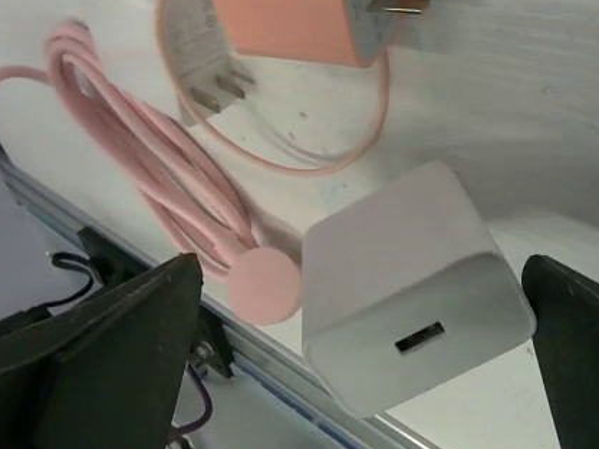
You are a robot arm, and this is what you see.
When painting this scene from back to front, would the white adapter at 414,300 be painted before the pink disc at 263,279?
No.
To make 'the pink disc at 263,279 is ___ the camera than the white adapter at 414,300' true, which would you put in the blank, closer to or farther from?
Farther from.
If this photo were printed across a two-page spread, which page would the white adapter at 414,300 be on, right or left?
Right.
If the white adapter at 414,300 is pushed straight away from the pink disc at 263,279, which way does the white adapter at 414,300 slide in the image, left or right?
Right.
